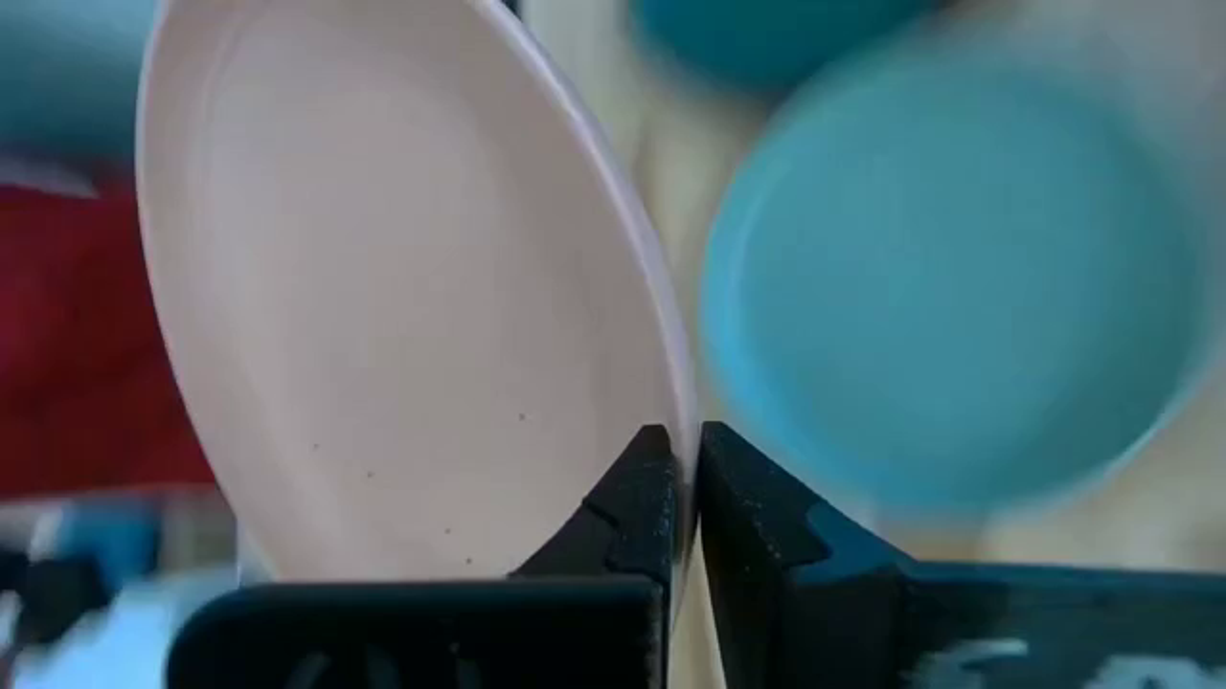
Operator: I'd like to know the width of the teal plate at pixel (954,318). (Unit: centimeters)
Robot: 19.3cm
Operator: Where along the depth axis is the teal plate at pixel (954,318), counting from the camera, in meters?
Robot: 0.246m
